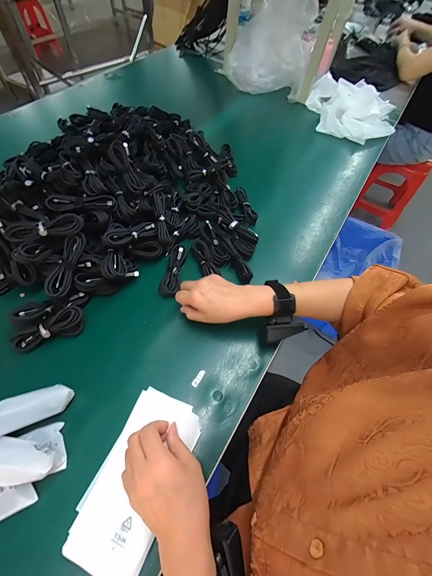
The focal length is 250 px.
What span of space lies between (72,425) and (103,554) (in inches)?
6.04

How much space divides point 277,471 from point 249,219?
1.545ft

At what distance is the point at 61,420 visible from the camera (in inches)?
14.16

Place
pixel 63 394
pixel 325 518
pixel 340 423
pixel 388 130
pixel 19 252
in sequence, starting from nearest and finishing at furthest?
pixel 325 518
pixel 340 423
pixel 63 394
pixel 19 252
pixel 388 130

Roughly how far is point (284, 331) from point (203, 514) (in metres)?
0.25

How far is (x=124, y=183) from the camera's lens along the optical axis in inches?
19.63

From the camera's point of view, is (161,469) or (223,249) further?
(223,249)

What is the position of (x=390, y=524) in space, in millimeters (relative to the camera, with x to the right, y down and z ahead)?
(121, 164, 174)

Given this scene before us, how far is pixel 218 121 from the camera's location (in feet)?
3.73

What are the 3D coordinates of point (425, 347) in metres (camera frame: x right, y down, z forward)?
(0.224, 0.063, 0.269)

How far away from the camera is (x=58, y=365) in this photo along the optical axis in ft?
1.30

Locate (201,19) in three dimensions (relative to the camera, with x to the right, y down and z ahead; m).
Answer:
(-0.065, -1.193, 1.121)

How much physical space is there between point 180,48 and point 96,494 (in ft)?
5.31

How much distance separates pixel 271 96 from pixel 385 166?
2.924ft

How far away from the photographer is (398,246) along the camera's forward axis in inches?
48.01

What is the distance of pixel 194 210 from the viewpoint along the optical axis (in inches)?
22.33

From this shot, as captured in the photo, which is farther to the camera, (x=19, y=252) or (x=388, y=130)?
(x=388, y=130)

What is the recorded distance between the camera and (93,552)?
10.72 inches

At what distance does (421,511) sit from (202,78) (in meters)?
1.53

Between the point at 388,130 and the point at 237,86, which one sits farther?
the point at 237,86

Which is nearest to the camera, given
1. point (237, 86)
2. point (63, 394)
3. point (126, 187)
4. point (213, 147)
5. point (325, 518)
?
point (325, 518)

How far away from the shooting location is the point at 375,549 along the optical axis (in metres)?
0.17

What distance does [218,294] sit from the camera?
15.61 inches
